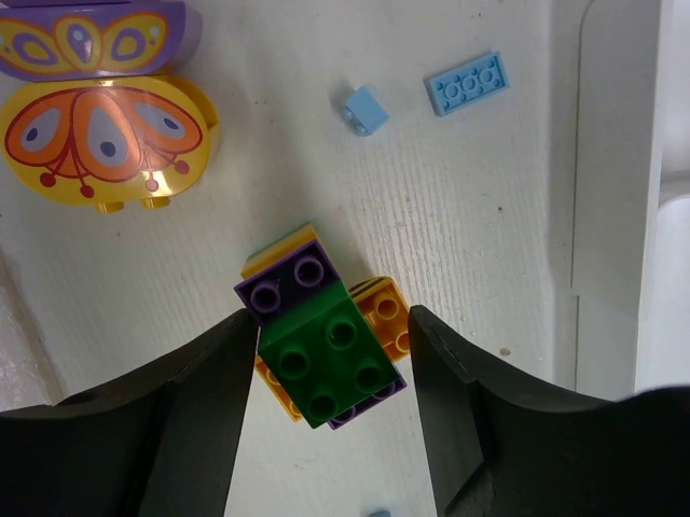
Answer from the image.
Which is closer to the camera if you compare the point at x=515, y=179 and the green brick at x=329, y=366?
[A] the green brick at x=329, y=366
[B] the point at x=515, y=179
A
How far does the green brick at x=329, y=366 sit from the point at x=348, y=110?
[A] 3.8 cm
[B] 9.6 cm
[C] 6.0 cm
[D] 15.3 cm
B
Work out how far the point at x=337, y=474 is from the camera's viewpoint.
[A] 11.6 cm
[B] 21.1 cm
B
What's the front-to-back distance from the point at x=281, y=354 to the point at x=587, y=165, relative to the camera?
[A] 6.2 cm
[B] 11.2 cm
A
i need the depth for the point at x=348, y=110
[A] 8.4 cm
[B] 16.2 cm
B
Tell me the distance from the camera to the point at x=61, y=65.
[A] 12.4 cm
[B] 8.6 cm
A
Work out how far the point at x=541, y=45 is from the camera's viewpoint.
[A] 5.2 cm
[B] 9.6 cm
[C] 17.8 cm
C
